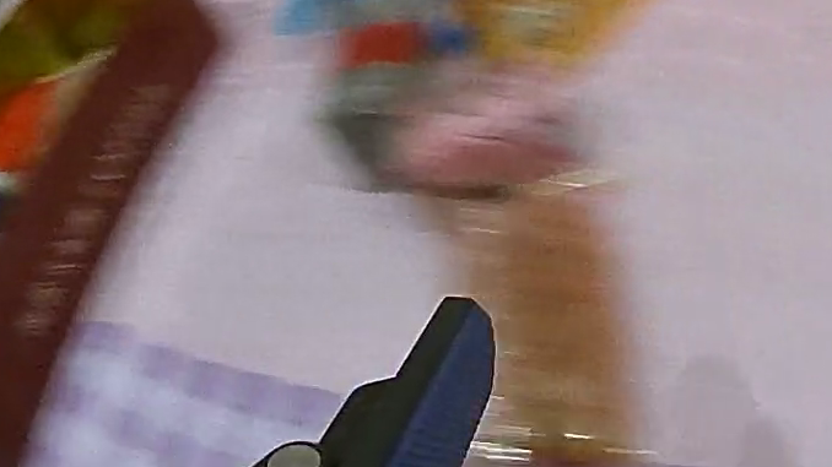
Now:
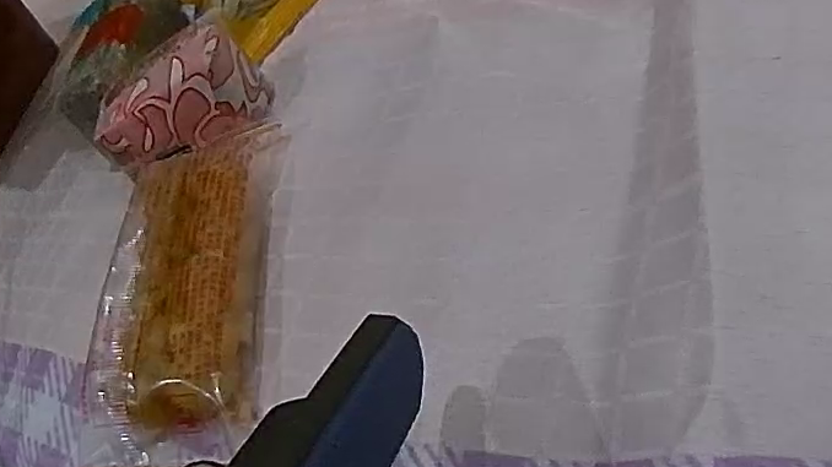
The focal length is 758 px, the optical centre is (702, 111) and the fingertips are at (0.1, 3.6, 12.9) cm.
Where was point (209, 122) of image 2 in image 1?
[531, 163]
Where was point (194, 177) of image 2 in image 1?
[528, 220]
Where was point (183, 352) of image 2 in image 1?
[576, 404]
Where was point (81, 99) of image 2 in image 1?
[352, 118]
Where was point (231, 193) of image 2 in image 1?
[584, 241]
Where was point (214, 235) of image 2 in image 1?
[582, 286]
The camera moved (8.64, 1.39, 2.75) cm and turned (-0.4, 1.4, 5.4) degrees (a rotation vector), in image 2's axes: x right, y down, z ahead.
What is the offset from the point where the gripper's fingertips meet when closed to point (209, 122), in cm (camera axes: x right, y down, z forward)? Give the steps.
Same point in image 1: (531, 163)
Lens distortion: too large to triangulate
Depth ≈ 17.6 cm
Right of the camera ≈ -13.6 cm
Down from the camera ≈ 0.3 cm
Offset = (right, down, depth) - fingertips = (-13.6, 0.3, 17.6) - (0.1, 3.6, 12.9) = (-13.7, -3.3, 4.7) cm
Between the fingers? no
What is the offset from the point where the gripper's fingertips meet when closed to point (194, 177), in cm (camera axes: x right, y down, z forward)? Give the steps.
Same point in image 1: (528, 220)
Lens distortion: too large to triangulate
Depth ≈ 16.1 cm
Right of the camera ≈ -13.0 cm
Down from the camera ≈ 1.7 cm
Offset = (right, down, depth) - fingertips = (-13.0, 1.7, 16.1) - (0.1, 3.6, 12.9) = (-13.1, -1.9, 3.2) cm
Between the fingers? no
